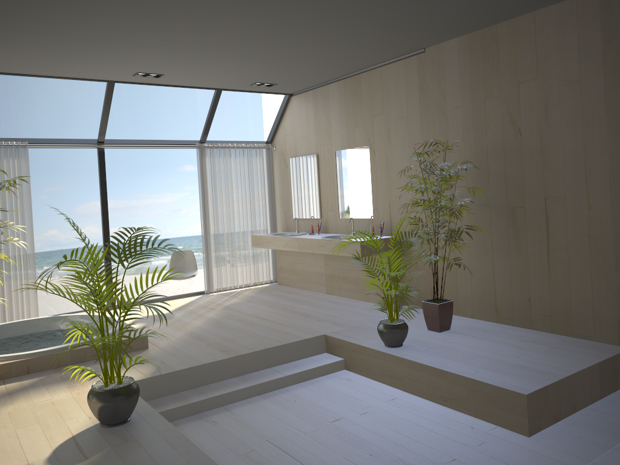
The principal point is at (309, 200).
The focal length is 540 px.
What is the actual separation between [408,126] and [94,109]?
43.4 ft

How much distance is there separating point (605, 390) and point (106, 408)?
338 centimetres

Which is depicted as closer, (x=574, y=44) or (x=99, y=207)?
(x=574, y=44)

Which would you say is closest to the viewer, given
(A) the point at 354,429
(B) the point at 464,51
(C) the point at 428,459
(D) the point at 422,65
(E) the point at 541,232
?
(C) the point at 428,459

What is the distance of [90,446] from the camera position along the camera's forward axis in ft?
9.60

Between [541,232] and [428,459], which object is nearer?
[428,459]

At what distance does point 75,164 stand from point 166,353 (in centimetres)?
1310

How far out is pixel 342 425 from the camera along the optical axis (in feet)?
11.8

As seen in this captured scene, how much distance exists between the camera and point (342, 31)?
4.83 metres

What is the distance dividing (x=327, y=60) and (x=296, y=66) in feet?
1.30

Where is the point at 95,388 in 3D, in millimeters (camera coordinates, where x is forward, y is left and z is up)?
(3168, 1265, -1112)

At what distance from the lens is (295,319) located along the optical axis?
5.63 m

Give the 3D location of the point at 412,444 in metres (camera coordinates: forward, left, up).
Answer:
(3.30, -0.63, -1.50)

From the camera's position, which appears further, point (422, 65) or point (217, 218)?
point (217, 218)

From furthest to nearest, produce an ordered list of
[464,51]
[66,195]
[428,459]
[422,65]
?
[66,195], [422,65], [464,51], [428,459]

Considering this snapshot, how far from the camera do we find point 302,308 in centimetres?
619

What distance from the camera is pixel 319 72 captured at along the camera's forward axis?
6418 mm

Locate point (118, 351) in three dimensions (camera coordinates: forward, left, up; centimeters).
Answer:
(293, 105, -83)

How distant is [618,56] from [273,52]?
10.0ft

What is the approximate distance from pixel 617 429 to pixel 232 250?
5292 mm

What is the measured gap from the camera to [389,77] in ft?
19.8

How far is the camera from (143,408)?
135 inches

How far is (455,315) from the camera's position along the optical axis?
542cm
